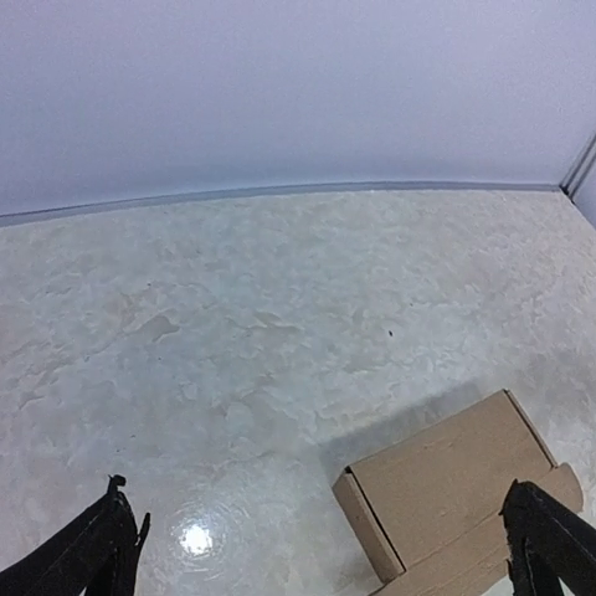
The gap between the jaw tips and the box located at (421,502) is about 24.7 centimetres.
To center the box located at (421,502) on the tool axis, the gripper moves 8.1 centimetres to the right and 18.5 centimetres down.
